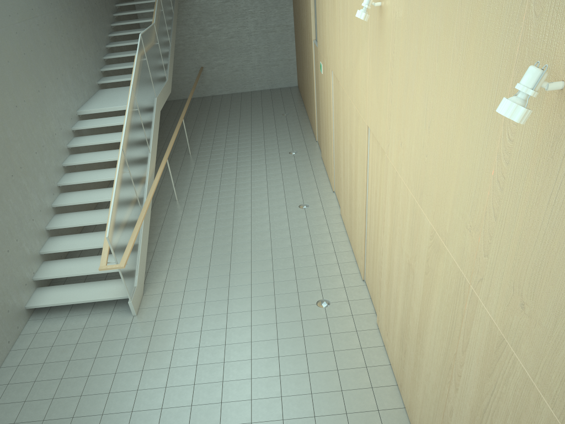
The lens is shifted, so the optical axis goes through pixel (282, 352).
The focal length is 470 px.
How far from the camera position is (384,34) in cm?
407

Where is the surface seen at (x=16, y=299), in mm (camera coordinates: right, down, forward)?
(-3582, -711, 6308)

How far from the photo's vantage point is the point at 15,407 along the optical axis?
525cm

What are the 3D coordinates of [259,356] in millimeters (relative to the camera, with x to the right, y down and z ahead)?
(-270, 47, 5528)

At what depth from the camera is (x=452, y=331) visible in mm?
3110

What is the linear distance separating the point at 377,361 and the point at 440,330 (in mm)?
1925

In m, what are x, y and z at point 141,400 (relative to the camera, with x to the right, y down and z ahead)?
(-1.55, 0.53, 5.15)

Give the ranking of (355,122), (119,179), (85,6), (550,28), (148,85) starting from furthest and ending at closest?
(85,6) → (148,85) → (119,179) → (355,122) → (550,28)

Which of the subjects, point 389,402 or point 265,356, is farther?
point 265,356

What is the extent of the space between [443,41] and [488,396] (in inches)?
82.6

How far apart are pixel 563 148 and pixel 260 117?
13.0m

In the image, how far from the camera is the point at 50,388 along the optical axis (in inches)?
214

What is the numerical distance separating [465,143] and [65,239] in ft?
21.1

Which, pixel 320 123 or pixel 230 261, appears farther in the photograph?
pixel 320 123

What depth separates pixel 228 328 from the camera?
19.6 feet

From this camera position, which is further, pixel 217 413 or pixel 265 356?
pixel 265 356

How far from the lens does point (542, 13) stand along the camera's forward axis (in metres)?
1.77

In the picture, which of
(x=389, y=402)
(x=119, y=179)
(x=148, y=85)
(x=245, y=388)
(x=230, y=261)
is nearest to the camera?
(x=389, y=402)

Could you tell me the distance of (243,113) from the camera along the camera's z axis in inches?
537

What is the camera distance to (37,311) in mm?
6688

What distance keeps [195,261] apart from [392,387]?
3.93 metres

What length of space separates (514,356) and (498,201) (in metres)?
0.76

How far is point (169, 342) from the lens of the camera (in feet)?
19.3
